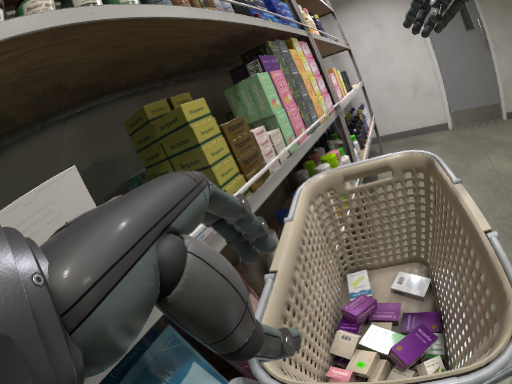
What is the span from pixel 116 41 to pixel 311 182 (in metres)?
0.550

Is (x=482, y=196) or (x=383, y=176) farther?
(x=383, y=176)

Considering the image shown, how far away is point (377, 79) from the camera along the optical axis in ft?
8.536

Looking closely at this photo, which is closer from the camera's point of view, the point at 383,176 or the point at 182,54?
the point at 182,54

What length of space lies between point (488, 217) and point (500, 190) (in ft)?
1.156

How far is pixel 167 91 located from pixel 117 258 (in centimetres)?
93.2

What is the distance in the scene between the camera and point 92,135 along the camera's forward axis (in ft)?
1.989

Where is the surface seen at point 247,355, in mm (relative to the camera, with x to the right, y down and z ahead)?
(-4, 75, 97)

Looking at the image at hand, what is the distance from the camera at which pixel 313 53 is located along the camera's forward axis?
3.315ft

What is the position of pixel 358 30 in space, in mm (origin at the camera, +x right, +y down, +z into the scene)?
(1248, -1966, 2394)

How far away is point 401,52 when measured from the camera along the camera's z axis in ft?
7.475

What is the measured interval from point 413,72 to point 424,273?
2807mm

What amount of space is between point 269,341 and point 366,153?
162.5 centimetres

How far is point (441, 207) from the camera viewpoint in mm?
431

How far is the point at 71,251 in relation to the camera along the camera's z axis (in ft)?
0.177

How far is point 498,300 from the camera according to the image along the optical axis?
0.180m

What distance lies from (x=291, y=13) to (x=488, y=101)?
9.528 feet

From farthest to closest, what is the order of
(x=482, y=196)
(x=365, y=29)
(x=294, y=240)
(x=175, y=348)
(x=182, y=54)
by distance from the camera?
(x=365, y=29) → (x=482, y=196) → (x=182, y=54) → (x=294, y=240) → (x=175, y=348)

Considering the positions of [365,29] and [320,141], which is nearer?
[320,141]

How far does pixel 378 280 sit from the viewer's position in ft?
2.098

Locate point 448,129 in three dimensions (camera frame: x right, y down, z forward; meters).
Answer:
(2.425, -0.787, 2.397)

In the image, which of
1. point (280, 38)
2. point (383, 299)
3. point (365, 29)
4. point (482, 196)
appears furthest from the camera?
point (365, 29)

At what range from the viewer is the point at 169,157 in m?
0.441
